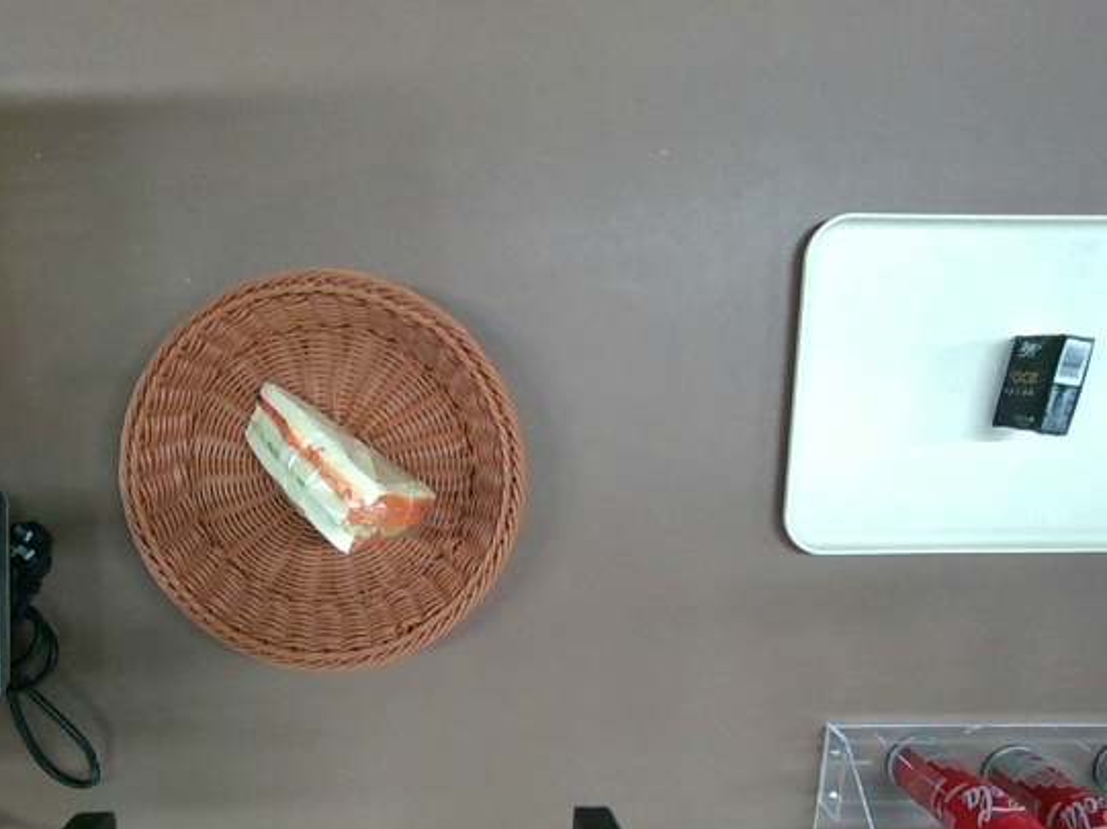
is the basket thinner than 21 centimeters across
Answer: No
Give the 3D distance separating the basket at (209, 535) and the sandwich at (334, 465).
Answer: It comes to 15.6 centimeters.
